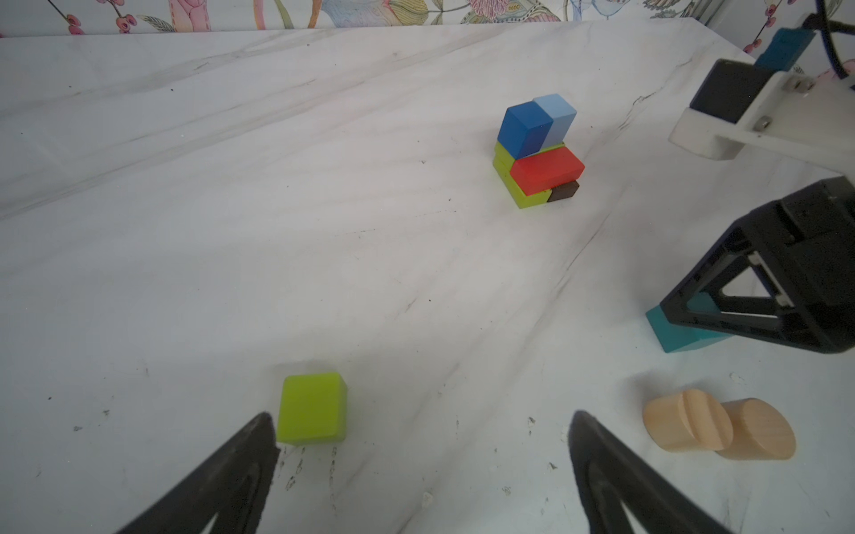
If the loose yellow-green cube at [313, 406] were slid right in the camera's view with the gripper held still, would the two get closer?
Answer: yes
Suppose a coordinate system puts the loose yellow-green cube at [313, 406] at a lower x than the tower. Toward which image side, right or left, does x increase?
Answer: right
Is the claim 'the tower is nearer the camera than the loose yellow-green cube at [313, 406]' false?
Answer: yes
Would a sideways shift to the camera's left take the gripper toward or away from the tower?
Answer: away from
